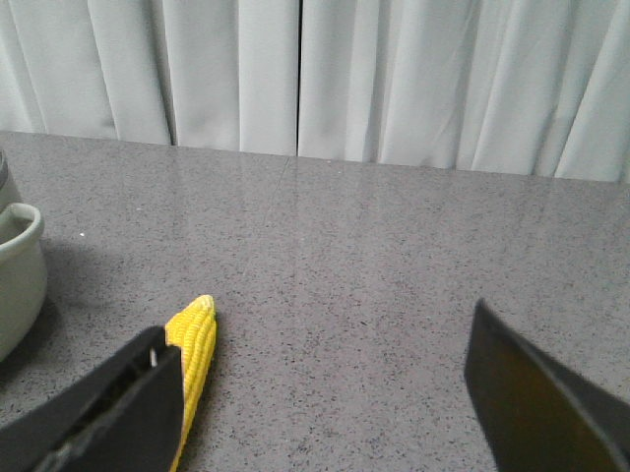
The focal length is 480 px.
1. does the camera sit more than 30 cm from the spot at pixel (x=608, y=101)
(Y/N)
Y
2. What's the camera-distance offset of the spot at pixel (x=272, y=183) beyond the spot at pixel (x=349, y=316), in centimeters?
22.3 cm
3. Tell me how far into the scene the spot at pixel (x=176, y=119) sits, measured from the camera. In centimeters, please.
74.7 cm
